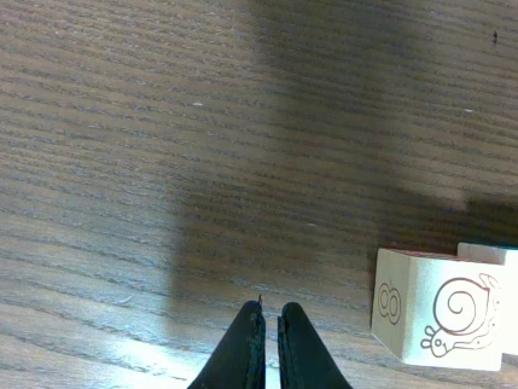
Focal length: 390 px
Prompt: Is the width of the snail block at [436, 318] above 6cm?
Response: No

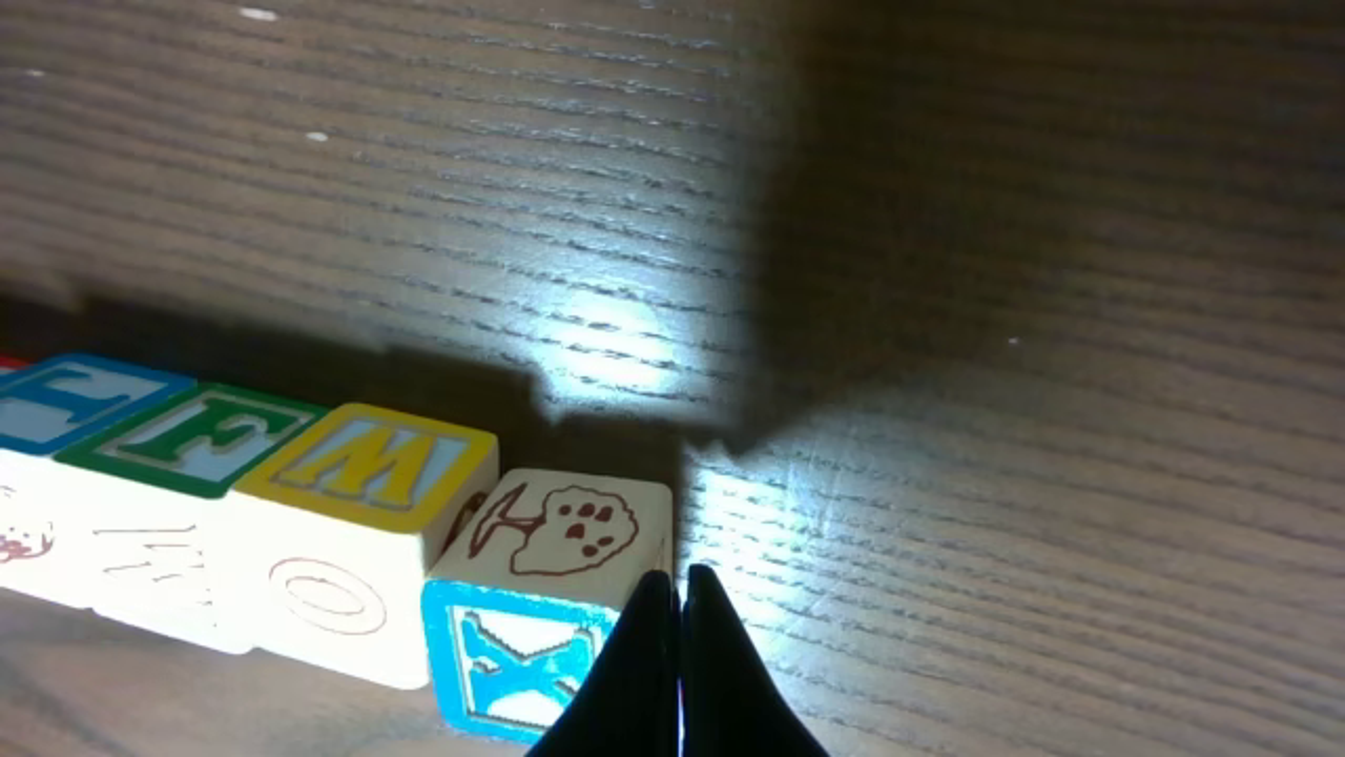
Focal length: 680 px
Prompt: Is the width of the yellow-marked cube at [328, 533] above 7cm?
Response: No

